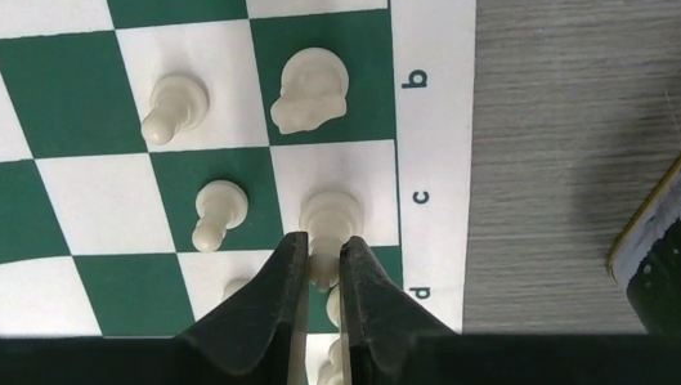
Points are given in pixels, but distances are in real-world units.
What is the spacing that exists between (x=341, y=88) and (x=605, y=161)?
80mm

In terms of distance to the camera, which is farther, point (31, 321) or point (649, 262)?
point (31, 321)

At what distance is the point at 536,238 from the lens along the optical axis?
17.6cm

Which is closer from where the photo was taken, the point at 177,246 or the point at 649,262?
the point at 649,262

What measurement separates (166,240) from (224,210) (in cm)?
2.9

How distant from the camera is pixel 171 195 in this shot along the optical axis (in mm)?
173

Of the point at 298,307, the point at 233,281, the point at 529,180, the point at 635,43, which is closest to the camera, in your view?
the point at 298,307

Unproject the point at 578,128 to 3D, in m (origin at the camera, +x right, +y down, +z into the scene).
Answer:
(0.067, -0.018, 0.157)

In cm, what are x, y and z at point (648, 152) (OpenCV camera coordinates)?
(8.8, -1.1, 16.0)

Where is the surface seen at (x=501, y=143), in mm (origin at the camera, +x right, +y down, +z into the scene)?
(46, -14, 160)

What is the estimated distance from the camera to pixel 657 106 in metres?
0.152

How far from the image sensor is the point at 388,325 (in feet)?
0.276

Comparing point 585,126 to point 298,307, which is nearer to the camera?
point 298,307

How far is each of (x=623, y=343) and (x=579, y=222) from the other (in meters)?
0.150

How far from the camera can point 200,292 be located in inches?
7.57

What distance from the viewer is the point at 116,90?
156 mm

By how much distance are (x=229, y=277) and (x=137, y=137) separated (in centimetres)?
5.6

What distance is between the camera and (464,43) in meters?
0.145

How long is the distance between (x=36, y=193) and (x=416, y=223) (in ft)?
0.395

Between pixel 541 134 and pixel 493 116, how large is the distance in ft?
0.050

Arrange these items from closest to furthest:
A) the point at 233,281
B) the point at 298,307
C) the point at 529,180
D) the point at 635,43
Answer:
the point at 298,307
the point at 635,43
the point at 529,180
the point at 233,281

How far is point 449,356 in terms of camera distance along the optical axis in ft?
0.118

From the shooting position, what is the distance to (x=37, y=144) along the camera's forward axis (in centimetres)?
16.6
